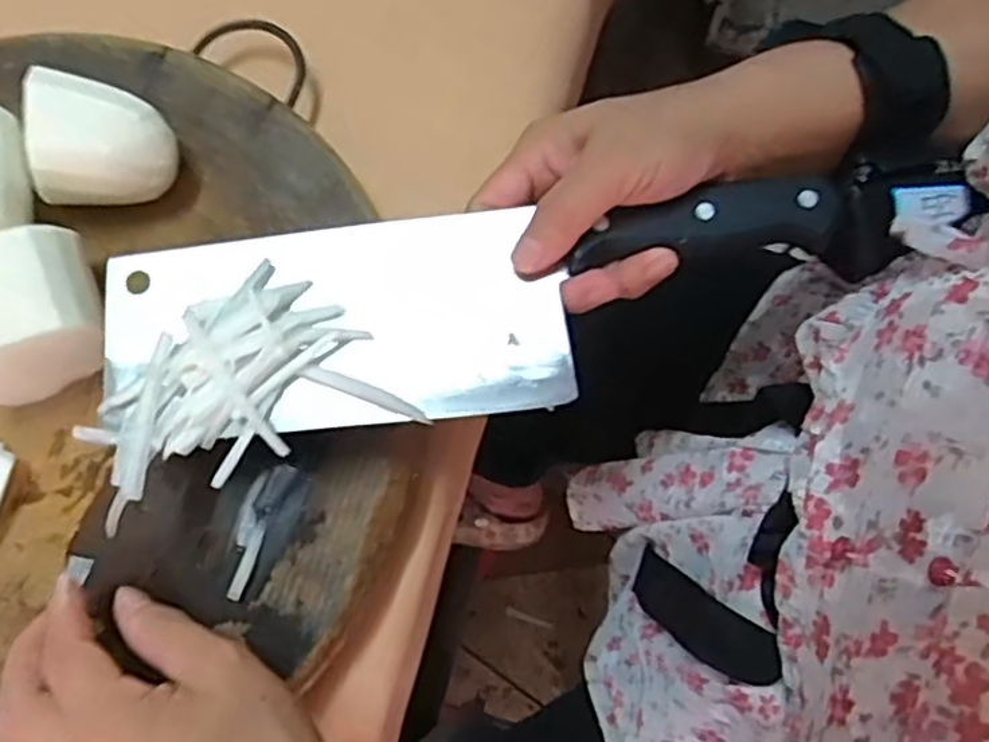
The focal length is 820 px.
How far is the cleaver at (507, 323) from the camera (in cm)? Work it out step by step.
Opposite edges: (103, 328), (828, 244)
True size: about 28.7 cm
Apparent size = sqrt((828 - 103)^2 + (328 - 244)^2) = 730 px
Distance = focal length * true size / apparent size = 820 * 28.7 / 730 = 32.2 cm
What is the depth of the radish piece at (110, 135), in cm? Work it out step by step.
Opposite edges: (23, 137), (176, 138)
True size: about 6.8 cm
Apparent size = sqrt((176 - 23)^2 + (138 - 137)^2) = 153 px
Distance = focal length * true size / apparent size = 820 * 6.8 / 153 = 36.4 cm
